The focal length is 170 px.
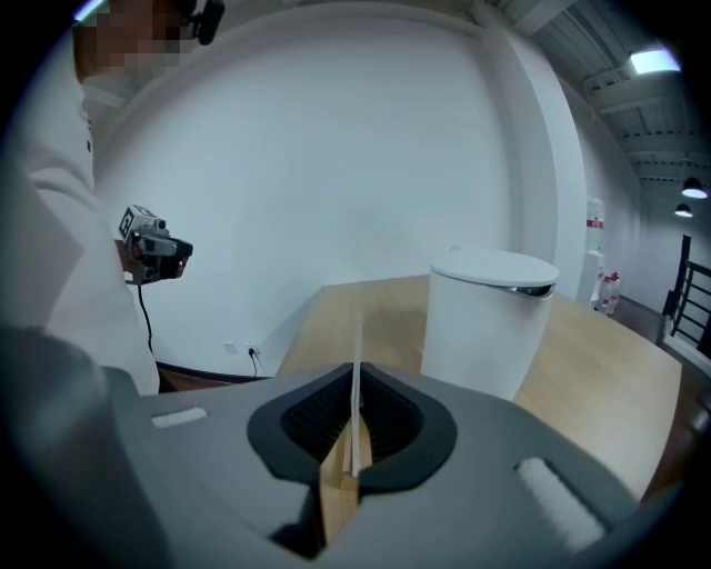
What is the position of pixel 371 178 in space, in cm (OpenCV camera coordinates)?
(6.9, -48.5, 70.1)

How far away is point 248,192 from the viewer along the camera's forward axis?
2.398 feet

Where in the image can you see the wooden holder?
(336,499)

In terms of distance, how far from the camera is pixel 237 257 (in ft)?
2.75

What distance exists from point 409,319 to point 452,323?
1.167 ft

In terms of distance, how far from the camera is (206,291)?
0.91 meters

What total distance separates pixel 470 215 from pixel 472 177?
20.2 centimetres

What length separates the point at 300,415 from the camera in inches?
2.60

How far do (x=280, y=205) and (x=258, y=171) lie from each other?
23.0 cm

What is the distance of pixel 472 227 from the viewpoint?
0.75 metres

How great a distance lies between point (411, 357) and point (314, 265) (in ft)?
2.13

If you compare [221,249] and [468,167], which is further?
[221,249]

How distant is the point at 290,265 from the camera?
33.06 inches

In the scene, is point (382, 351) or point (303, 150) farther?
point (303, 150)

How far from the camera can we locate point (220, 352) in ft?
3.52

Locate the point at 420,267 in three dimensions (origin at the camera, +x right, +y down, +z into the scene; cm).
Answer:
(32.3, -8.1, 81.7)

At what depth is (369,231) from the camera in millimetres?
775

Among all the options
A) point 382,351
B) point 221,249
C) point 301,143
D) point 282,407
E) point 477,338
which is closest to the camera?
point 282,407

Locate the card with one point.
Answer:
(357, 382)
